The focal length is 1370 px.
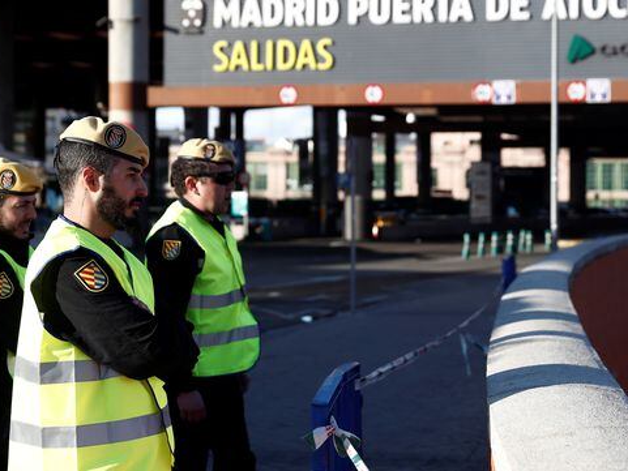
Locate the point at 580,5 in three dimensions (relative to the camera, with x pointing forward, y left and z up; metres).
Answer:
(38.50, -7.50, 6.47)

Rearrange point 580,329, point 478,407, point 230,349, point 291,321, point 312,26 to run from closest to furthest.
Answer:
point 230,349 < point 580,329 < point 478,407 < point 291,321 < point 312,26

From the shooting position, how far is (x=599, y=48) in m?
38.6

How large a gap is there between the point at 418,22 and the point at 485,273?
956 centimetres

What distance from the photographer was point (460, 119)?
56873 millimetres

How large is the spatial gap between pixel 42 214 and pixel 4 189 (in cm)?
4629

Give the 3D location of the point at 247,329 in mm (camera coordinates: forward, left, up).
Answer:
(6194, 300, -424)

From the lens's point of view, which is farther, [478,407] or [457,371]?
[457,371]

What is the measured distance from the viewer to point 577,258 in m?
14.2

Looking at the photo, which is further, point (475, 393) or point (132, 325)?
point (475, 393)

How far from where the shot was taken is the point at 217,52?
4065 cm

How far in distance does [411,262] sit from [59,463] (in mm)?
34995

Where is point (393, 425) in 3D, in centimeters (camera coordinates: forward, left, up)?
(1020, -59, -142)

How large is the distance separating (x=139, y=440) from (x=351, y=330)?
14.0 metres

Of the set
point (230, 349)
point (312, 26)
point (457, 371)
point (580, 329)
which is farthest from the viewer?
point (312, 26)

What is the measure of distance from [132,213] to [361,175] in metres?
53.4

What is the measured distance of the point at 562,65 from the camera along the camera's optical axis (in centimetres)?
3904

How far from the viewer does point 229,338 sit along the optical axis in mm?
6054

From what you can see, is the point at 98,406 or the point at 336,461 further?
the point at 336,461

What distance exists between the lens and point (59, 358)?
3.79 metres

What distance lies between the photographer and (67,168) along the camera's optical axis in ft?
13.1

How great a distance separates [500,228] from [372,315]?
5138cm

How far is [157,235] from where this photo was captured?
5.89 meters
